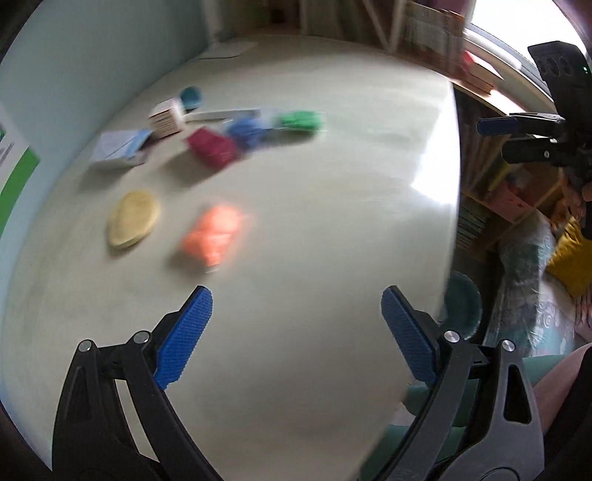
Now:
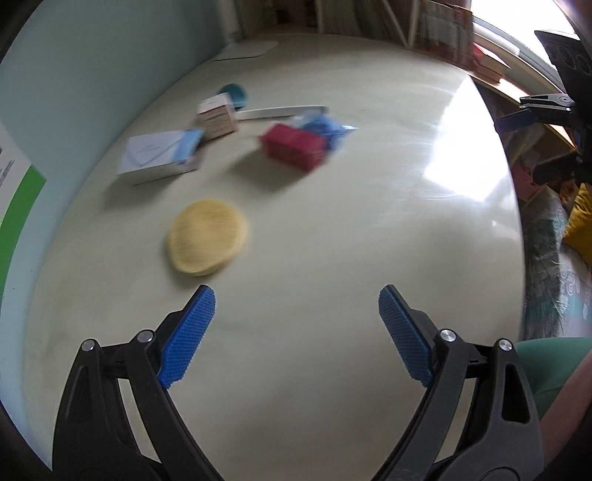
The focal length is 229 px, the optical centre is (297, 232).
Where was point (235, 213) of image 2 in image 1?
[153, 203]
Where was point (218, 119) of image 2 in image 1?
[165, 121]
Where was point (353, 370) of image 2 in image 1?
[203, 352]
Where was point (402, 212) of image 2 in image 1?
[289, 213]
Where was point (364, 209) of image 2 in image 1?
[252, 208]
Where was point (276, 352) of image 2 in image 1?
[153, 319]
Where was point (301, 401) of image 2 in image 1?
hidden
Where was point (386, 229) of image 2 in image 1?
[266, 228]
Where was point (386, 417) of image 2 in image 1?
[228, 408]
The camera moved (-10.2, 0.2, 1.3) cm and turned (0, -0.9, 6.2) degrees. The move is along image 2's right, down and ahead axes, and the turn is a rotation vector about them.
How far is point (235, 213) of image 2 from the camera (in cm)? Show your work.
Match in image 1: (153, 203)
Lens distortion: too large to triangulate
Depth: about 20.8 cm
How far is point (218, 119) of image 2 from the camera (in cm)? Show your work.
Match in image 1: (165, 121)
Lens distortion: too large to triangulate
Depth: about 24.5 cm
